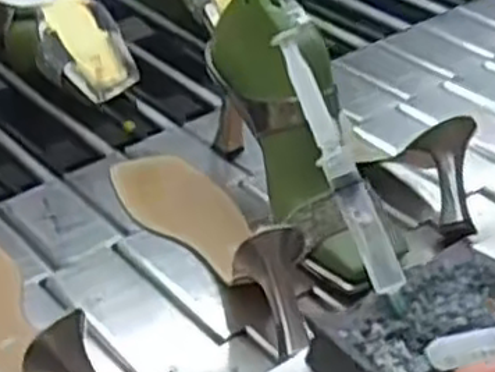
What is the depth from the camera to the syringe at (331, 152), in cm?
49.2
